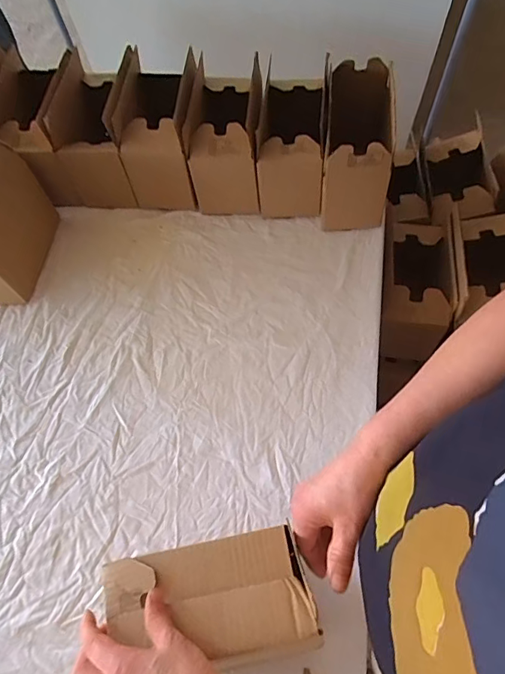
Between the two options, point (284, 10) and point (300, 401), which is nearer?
point (300, 401)

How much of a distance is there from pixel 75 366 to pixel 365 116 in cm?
67.5

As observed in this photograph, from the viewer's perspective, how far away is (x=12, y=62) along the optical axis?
32.91 inches

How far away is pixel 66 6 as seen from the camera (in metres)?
1.107

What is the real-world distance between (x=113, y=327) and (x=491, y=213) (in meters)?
0.751

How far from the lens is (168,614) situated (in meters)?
0.430

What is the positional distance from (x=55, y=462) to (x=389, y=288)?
61.6 cm

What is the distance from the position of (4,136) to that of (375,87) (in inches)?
25.16

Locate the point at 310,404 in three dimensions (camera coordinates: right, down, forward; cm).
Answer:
(8.6, 10.0, 67.6)

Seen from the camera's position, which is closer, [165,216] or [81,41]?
[165,216]

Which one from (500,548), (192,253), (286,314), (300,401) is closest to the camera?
(500,548)

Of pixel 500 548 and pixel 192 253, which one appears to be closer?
pixel 500 548

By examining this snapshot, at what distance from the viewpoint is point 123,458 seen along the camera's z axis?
0.656 meters

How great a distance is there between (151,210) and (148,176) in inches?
3.09

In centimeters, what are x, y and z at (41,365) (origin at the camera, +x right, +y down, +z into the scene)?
(-33.6, 4.5, 73.8)

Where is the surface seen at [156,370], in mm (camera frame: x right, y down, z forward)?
(-150, 52, 720)

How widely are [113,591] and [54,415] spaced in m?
0.313

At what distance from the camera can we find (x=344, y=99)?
80.5 cm

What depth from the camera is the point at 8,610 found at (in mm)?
575

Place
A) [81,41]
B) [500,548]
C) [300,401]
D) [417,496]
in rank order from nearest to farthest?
[500,548] → [417,496] → [300,401] → [81,41]

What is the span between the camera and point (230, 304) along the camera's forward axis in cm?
76.9

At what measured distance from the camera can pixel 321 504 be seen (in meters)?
0.396

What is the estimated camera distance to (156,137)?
0.753 metres
